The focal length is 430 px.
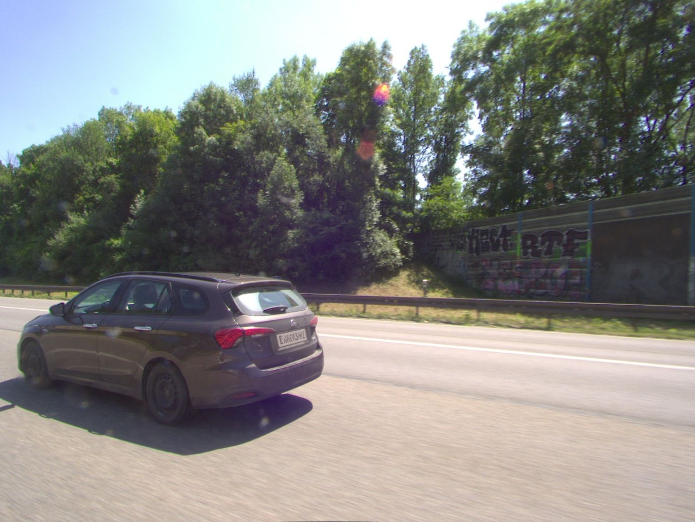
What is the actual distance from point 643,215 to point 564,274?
4.11 metres

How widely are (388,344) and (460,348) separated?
1.48 metres

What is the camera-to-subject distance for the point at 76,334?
484 centimetres

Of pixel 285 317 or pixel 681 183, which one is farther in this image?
pixel 681 183

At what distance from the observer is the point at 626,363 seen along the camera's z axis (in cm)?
754

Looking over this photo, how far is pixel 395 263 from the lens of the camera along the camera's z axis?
26.5 m

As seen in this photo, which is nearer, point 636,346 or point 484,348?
point 484,348

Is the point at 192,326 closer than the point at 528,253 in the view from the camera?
Yes

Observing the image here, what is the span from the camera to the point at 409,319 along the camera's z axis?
45.8 feet

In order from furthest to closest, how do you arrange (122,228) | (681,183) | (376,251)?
1. (122,228)
2. (376,251)
3. (681,183)

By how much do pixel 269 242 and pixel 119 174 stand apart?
26761mm

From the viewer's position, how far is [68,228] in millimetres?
38961

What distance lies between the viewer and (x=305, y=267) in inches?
1001

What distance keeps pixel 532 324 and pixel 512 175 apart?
12577 millimetres

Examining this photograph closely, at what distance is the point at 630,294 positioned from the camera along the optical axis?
58.3 feet

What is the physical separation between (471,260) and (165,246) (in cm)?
2178

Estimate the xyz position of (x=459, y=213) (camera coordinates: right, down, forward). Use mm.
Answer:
(7284, -2942, 28282)

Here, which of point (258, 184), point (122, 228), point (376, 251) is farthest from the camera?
point (122, 228)

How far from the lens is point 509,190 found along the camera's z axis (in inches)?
898

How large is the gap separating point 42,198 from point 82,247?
1446 cm

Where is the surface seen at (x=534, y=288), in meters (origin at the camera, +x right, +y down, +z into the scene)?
(9.49, 1.35, 22.08)

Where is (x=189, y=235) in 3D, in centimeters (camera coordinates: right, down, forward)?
(-1336, -203, 3547)

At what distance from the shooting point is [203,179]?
3517cm
